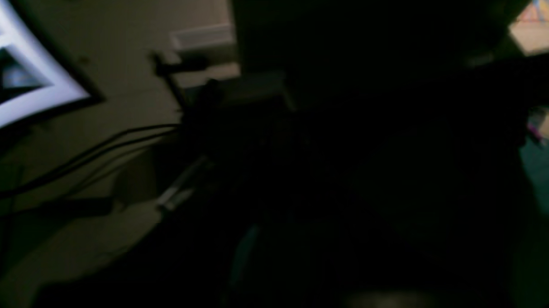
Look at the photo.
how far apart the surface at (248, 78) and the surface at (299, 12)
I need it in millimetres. 174mm
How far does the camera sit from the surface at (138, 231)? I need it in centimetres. 44.1cm
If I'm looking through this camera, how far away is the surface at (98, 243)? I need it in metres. 0.432m
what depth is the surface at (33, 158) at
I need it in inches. 19.1in
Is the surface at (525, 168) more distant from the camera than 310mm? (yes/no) yes
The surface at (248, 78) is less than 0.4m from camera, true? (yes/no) no
